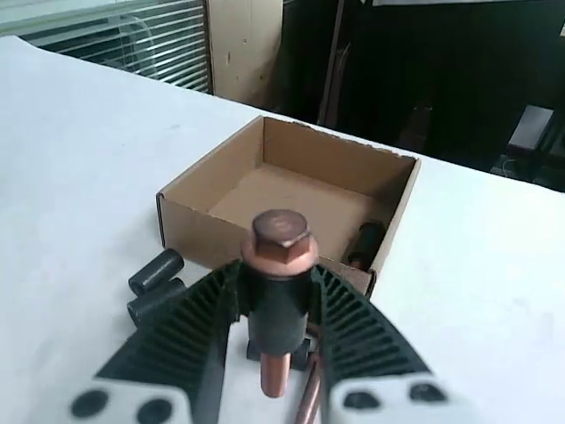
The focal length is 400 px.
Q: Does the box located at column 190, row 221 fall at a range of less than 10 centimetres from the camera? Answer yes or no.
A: No
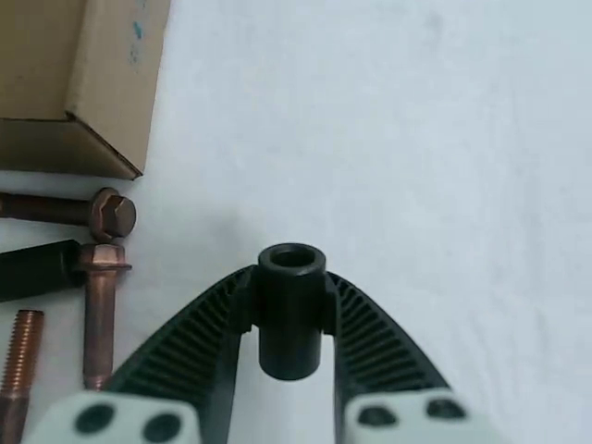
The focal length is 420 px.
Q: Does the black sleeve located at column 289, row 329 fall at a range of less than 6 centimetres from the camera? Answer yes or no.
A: No
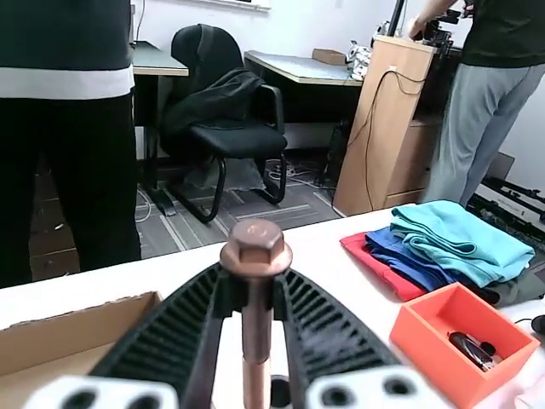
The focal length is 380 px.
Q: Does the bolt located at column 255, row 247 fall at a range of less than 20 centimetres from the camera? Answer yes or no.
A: Yes
